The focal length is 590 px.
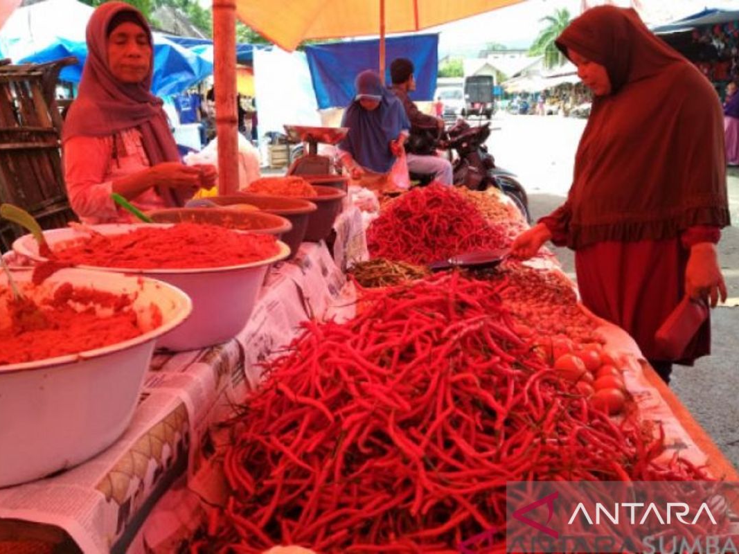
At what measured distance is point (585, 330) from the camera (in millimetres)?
2232

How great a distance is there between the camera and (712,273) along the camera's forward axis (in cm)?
202

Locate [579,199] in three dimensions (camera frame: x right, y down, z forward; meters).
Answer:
(0.85, -0.32, 2.38)

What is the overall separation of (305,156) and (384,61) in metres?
3.99

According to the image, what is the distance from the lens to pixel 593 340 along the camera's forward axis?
2113 mm

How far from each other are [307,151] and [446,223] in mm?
926

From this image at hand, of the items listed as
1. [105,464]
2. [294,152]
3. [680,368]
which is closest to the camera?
[105,464]

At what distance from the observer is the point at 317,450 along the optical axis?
1087 millimetres

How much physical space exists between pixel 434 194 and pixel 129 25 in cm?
199

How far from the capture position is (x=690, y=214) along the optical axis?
2.06 metres

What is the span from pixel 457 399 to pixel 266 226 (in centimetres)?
84

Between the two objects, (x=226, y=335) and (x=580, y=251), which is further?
(x=580, y=251)

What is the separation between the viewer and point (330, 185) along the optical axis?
275cm

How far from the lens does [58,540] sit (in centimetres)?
77

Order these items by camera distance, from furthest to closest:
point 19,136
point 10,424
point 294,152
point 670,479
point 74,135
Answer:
point 294,152
point 19,136
point 74,135
point 670,479
point 10,424

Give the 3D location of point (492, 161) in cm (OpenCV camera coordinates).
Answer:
(139, -132, 669)

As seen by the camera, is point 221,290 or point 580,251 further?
point 580,251

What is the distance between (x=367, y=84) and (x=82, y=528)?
5400 mm

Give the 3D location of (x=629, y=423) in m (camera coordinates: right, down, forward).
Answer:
(0.62, 0.35, 1.39)

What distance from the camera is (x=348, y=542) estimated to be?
996mm

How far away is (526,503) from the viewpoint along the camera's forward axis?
3.15 feet

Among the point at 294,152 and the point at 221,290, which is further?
the point at 294,152

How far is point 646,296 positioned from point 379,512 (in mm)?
1685
